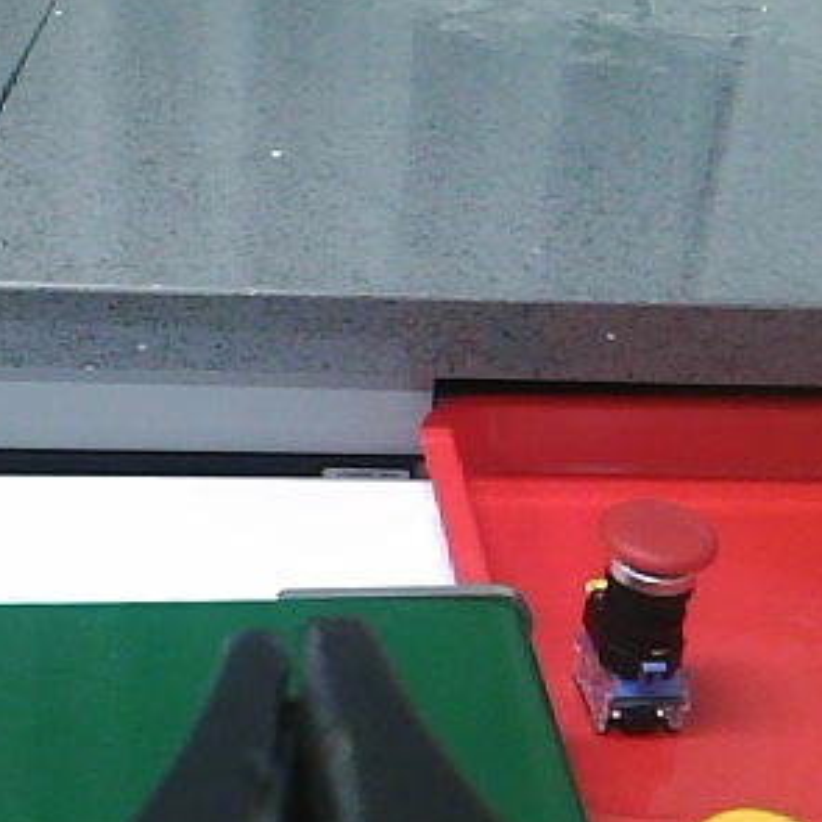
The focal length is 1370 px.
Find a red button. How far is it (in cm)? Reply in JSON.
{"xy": [653, 536], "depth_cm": 45.4}
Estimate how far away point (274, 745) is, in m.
0.09
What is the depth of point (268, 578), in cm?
54.9
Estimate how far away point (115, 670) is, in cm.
39.7
